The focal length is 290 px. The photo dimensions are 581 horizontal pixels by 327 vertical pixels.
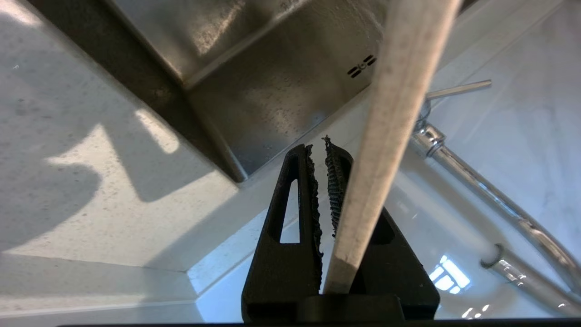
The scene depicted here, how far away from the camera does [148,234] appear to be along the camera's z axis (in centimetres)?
32.8

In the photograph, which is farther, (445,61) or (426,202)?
(445,61)

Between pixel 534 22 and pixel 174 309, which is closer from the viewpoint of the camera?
pixel 174 309

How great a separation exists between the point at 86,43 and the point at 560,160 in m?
0.59

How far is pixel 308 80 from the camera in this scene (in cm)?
44.6

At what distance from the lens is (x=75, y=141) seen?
0.20 meters

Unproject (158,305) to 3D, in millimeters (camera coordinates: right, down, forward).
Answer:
(-171, 182, 374)

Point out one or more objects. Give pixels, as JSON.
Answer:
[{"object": "board", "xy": [390, 126]}]

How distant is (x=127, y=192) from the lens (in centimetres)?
26.3

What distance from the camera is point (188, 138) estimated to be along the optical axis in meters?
0.32

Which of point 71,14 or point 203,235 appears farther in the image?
point 203,235

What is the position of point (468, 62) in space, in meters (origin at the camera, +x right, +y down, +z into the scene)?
(0.311, -0.178, 0.505)

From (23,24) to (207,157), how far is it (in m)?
0.20

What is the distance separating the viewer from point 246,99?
45.5 centimetres

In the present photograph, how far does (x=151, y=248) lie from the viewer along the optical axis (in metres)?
0.35

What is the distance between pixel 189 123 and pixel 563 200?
0.53 metres

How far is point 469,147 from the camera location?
45.5 cm

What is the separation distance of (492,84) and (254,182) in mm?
432
